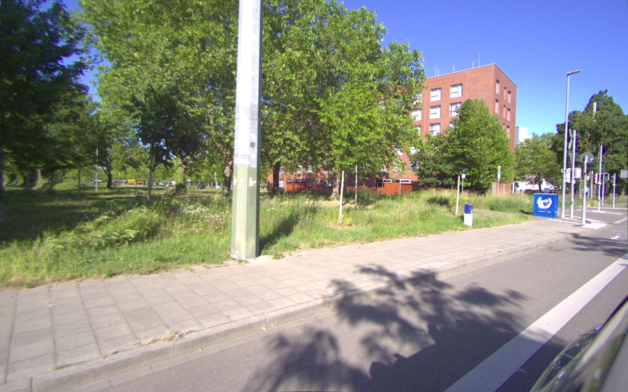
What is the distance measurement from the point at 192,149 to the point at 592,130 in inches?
1617

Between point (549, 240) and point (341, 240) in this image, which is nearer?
point (341, 240)

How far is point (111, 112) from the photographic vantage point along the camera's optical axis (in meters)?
23.9

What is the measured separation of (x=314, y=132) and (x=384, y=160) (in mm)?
6091

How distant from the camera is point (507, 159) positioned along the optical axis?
43751 mm

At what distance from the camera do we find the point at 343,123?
11.1 meters

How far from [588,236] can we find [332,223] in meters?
9.43

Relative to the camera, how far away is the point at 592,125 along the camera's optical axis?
113ft

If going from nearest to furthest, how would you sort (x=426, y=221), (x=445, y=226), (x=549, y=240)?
(x=549, y=240) → (x=445, y=226) → (x=426, y=221)

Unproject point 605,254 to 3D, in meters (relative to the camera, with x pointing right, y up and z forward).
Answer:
(7.59, -1.55, 8.34)

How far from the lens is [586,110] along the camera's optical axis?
130 feet

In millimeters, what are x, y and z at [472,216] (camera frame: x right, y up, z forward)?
(7816, -1122, 15623)

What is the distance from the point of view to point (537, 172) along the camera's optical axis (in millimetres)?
68093

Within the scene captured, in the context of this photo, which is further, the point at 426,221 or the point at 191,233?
the point at 426,221

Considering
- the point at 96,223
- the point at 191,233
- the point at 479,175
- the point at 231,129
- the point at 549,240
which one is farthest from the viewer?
the point at 479,175

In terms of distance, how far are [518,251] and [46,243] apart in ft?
34.1

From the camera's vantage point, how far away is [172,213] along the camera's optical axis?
8.10 metres

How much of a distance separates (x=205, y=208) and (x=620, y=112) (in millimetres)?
51345

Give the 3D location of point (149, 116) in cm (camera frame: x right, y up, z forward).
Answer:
(-648, 296, 1317)

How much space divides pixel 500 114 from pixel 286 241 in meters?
56.8

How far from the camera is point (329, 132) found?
1123cm

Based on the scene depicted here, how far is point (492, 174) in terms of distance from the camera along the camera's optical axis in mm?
42864
